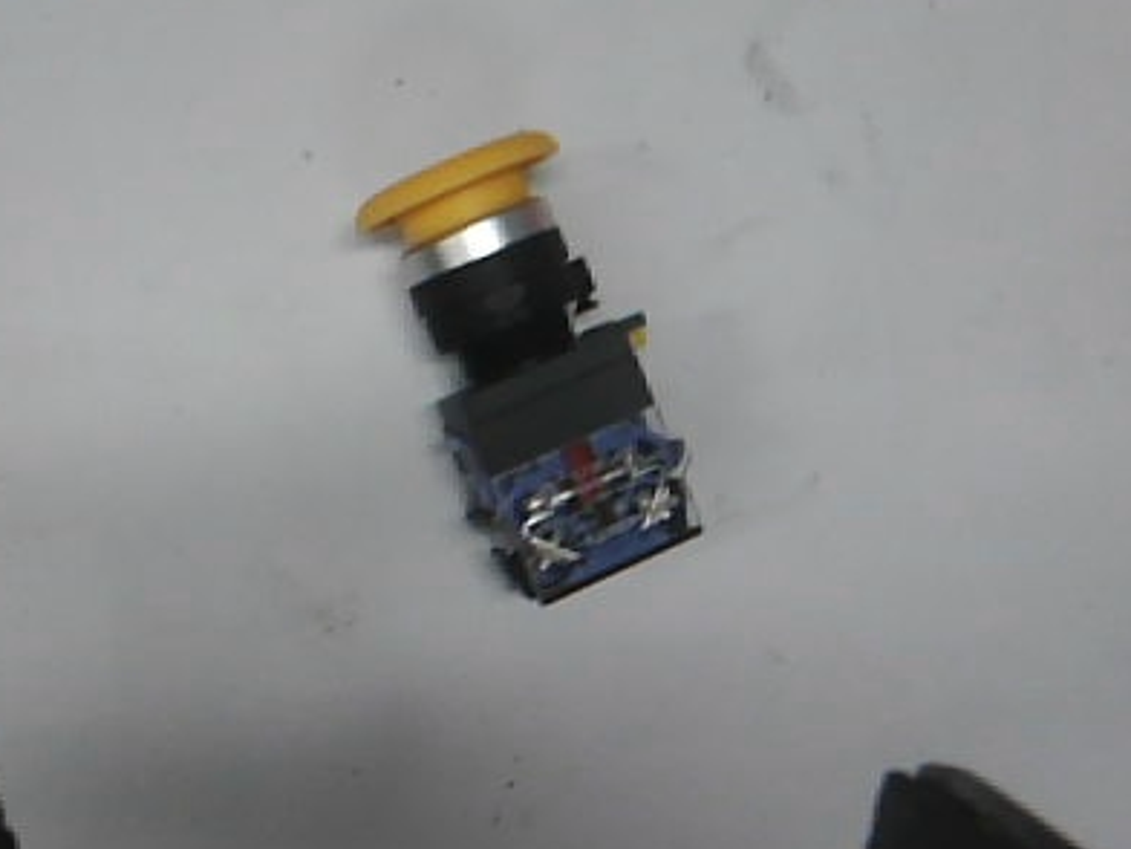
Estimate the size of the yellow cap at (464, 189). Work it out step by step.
Actual span ≈ 3.4 cm
Opposite edges: (373, 230), (555, 149)
Span in the image = √((555 − 373)² + (230 − 149)²) = 199 px
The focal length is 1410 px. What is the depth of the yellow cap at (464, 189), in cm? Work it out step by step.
Distance = focal length × actual span ÷ span in the image = 1410 × 3.4 ÷ 199 = 24.1 cm
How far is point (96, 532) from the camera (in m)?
0.259
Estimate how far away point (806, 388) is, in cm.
28.2
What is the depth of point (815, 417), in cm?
28.2
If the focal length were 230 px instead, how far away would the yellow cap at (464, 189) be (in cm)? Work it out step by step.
Distance = focal length × actual span ÷ span in the image = 230 × 3.4 ÷ 199 = 3.9 cm
